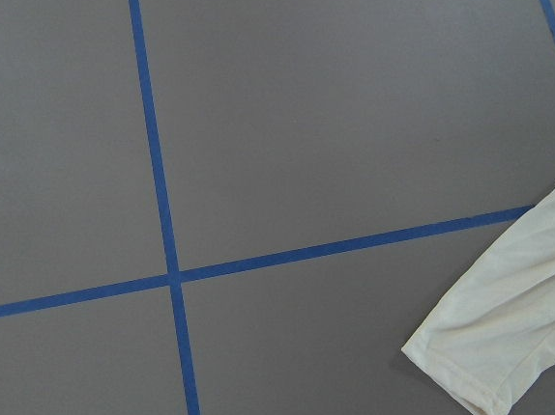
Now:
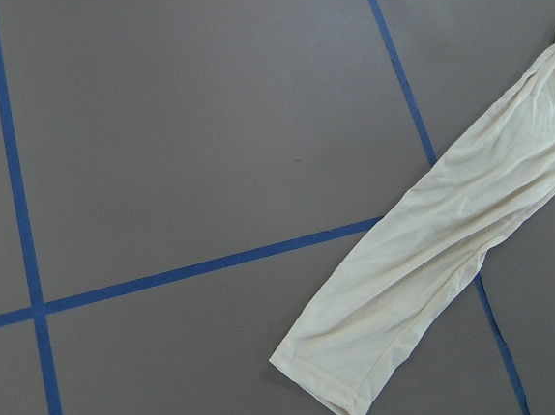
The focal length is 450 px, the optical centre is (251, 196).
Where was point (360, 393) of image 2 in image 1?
[500, 394]
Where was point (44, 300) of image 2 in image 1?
[180, 269]
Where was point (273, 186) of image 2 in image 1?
[409, 167]
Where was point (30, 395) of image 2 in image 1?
[166, 357]
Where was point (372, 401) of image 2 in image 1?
[513, 404]
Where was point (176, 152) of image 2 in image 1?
[308, 128]
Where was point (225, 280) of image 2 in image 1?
[356, 262]
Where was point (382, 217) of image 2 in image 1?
[533, 206]
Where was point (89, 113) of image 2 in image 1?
[223, 87]
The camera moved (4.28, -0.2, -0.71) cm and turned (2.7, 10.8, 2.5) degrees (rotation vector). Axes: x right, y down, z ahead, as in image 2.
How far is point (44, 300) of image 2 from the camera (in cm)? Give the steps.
Match in image 1: (180, 269)
Lens distortion: small
Corrected for the turn = (180, 269) rotated by (-2.7, -10.8, -2.5) degrees = (92, 300)
Disparity in x = 92 − 44 = 48 px
Pixels from centre = 92 − 251 = -159 px
Depth = (focal length × move right − pixels from centre × move ahead) ÷ disparity = (450 × 4.28 − (-159) × (-0.71)) ÷ 48 = (1926 − 112.89) ÷ 48 = 1813.11 ÷ 48 = 37.8 cm
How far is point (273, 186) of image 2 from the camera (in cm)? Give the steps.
Match in image 1: (409, 167)
Lens distortion: small
Corrected for the turn = (409, 167) rotated by (-2.7, -10.8, -2.5) degrees = (318, 184)
Disparity in x = 318 − 273 = 45 px
Pixels from centre = 318 − 251 = 67 px
Depth = (focal length × move right − pixels from centre × move ahead) ÷ disparity = (450 × 4.28 − 67 × (-0.71)) ÷ 45 = (1926 − (-47.57)) ÷ 45 = 1973.57 ÷ 45 = 43.9 cm
